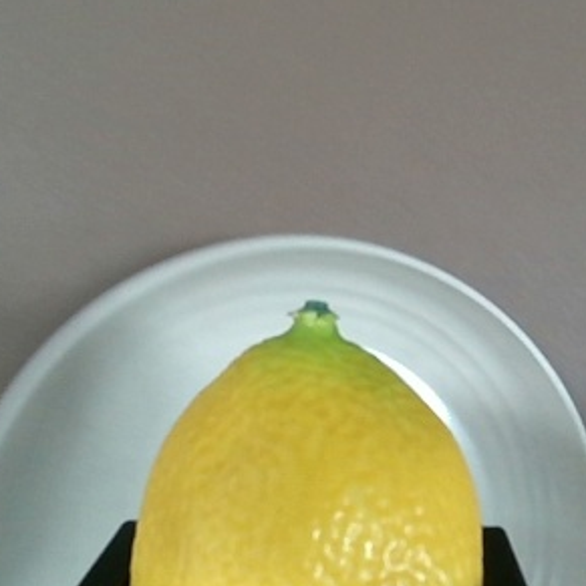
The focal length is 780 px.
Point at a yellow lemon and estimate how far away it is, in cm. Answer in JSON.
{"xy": [305, 520], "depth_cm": 11.9}
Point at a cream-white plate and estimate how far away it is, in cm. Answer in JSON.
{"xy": [57, 421], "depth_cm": 22.3}
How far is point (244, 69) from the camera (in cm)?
25.5
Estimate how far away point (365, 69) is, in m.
0.265
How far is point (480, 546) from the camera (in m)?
0.137
